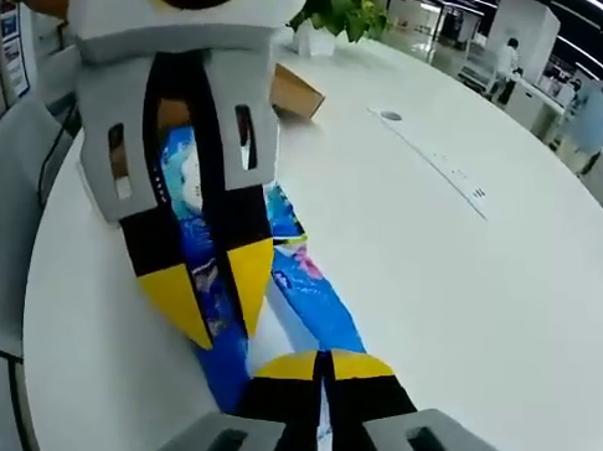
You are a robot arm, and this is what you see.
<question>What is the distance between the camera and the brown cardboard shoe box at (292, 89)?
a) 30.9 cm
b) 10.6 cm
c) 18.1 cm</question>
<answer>a</answer>
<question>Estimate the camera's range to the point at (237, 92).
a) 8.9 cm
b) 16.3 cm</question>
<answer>a</answer>
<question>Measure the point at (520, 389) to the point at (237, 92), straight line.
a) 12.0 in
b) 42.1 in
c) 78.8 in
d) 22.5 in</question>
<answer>a</answer>
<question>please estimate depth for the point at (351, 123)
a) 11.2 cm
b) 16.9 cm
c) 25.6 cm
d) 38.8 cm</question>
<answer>d</answer>
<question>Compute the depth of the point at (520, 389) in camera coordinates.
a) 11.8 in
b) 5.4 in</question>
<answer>b</answer>
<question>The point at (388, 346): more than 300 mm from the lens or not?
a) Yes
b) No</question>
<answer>b</answer>
